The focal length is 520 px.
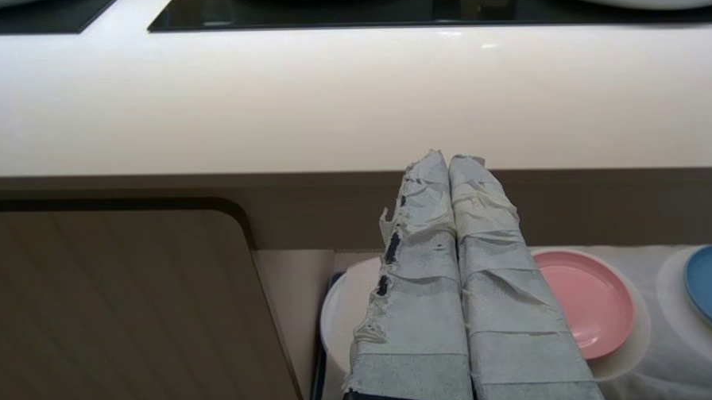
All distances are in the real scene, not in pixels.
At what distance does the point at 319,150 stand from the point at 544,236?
0.21m

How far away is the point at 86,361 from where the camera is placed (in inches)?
25.05

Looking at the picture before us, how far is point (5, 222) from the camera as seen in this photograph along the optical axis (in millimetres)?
482

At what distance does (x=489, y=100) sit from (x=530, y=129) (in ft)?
0.19

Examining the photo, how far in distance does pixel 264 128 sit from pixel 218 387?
0.37 metres

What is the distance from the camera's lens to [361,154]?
1.412 feet

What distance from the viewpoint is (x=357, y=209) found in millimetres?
444

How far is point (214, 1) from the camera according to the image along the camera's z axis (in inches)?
27.98

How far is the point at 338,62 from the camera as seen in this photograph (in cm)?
55.7

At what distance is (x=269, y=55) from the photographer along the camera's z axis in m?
0.58

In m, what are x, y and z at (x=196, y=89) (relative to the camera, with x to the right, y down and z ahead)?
(-0.158, -0.111, 0.535)

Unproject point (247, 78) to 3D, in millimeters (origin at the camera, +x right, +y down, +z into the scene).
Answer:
(-110, -124, 545)

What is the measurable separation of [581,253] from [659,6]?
396 mm

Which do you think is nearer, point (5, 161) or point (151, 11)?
point (5, 161)

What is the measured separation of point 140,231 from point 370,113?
0.23 meters

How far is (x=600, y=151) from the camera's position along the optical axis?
1.348ft

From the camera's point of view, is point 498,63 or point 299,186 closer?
point 299,186

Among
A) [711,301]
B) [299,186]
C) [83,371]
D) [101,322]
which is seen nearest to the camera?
[299,186]

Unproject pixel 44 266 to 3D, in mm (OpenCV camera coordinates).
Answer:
(-295, 63, 518)

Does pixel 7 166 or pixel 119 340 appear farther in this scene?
pixel 119 340

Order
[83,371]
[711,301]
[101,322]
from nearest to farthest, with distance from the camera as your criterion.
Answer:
[101,322]
[83,371]
[711,301]

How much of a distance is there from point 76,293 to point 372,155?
34.0cm

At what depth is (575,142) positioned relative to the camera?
0.42 metres
